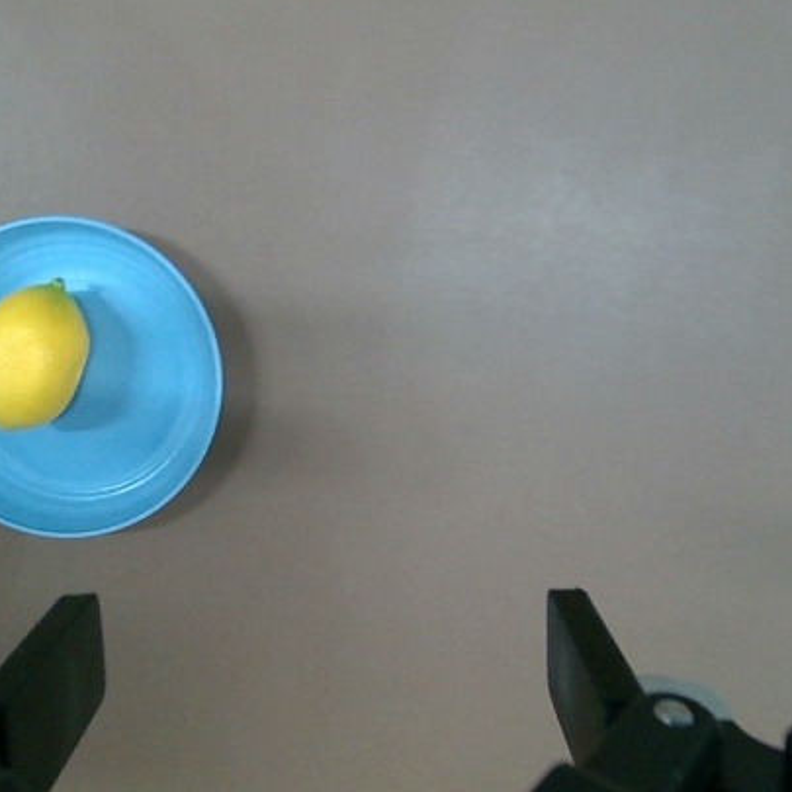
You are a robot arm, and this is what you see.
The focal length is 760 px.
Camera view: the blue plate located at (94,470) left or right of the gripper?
Left
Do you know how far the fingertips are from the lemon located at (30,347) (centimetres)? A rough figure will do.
Around 32 centimetres
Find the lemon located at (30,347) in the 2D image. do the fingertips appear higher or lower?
Lower
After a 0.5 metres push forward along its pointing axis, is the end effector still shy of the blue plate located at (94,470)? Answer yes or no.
No
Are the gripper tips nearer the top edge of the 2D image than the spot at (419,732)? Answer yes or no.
Yes
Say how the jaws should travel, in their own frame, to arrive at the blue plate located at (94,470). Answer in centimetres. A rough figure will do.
Left: 16 centimetres, down: 7 centimetres, forward: 31 centimetres
